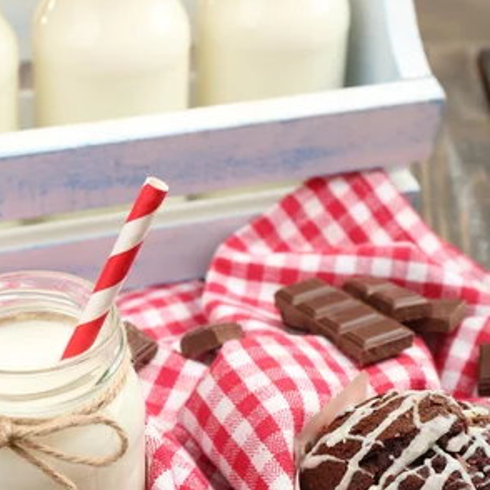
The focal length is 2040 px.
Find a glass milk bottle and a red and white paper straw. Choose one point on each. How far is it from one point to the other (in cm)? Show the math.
Glass milk bottle: at (9, 489), depth ~ 68.9 cm
Red and white paper straw: at (117, 267), depth ~ 68.7 cm
Difference in the image plane ~ 8.3 cm
Depth difference = 68.9 - 68.7 = 0.2 cm
Distance = sqrt(difference in the image plane**2 + depth difference**2) = sqrt(8.3**2 + 0.2**2) = 8.3 cm
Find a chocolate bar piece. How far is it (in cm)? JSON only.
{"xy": [342, 320], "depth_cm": 83.6}
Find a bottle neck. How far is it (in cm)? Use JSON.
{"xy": [25, 345], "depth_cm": 73.2}
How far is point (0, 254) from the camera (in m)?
0.886
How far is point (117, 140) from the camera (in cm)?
87.1
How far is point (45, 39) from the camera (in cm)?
91.4
